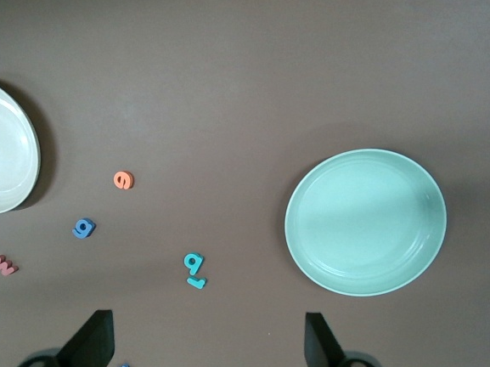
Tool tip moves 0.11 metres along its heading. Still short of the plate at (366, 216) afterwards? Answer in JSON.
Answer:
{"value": true}
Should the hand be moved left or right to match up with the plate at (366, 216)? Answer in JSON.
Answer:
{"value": "right"}
